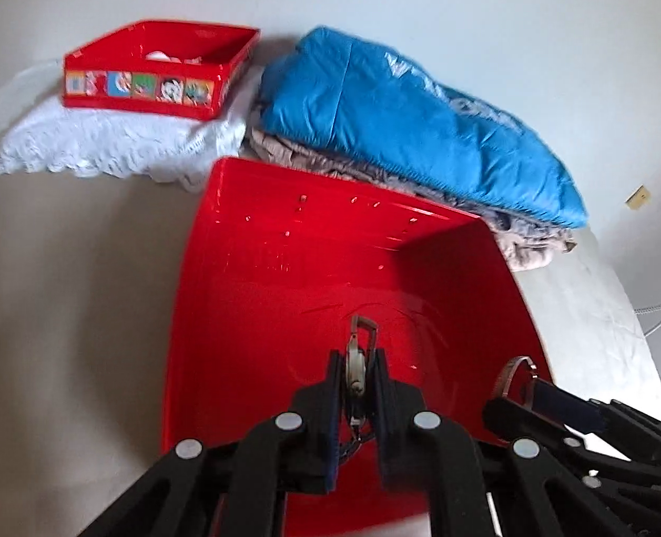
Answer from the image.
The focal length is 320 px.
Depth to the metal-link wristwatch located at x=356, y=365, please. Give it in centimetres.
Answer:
10.8 centimetres
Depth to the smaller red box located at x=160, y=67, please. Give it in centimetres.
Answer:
26.4 centimetres
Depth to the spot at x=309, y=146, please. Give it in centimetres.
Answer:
31.8 centimetres
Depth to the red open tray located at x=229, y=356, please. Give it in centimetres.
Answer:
20.1 centimetres
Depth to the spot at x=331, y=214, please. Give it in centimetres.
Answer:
27.5 centimetres
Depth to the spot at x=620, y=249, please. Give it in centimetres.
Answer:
84.4 centimetres
